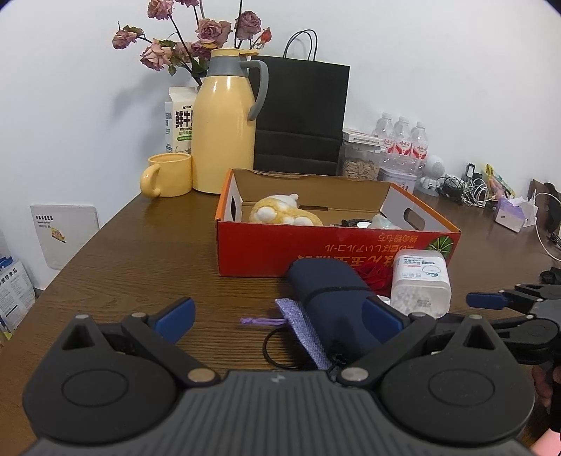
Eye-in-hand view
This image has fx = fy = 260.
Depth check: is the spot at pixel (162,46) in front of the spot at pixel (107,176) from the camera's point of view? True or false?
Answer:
True.
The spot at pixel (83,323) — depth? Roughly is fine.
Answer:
7 cm.
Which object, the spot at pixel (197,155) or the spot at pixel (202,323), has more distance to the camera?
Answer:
The spot at pixel (197,155).
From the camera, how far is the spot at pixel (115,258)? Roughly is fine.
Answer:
30 cm.
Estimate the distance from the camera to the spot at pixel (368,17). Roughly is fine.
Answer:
55 cm.
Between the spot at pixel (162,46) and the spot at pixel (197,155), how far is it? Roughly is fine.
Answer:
28 cm.
